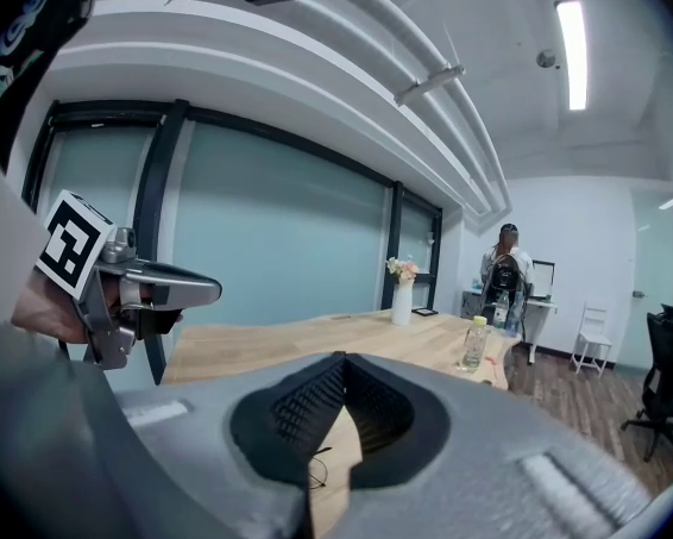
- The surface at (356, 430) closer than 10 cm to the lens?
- No.
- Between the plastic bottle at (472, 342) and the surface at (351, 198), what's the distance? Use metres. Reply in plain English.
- The distance separating the plastic bottle at (472, 342) and the surface at (351, 198) is roughly 1.23 m.
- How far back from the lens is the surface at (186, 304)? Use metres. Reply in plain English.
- From where the picture was taken, the surface at (186, 304) is about 0.15 m away.
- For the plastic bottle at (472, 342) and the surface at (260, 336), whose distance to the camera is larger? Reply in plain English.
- Between the surface at (260, 336) and the plastic bottle at (472, 342), the one that lies farther from the camera is the surface at (260, 336).
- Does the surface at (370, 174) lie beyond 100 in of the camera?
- No.
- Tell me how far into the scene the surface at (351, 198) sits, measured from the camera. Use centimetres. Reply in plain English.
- From the viewpoint of this photo, the surface at (351, 198) is 135 cm away.
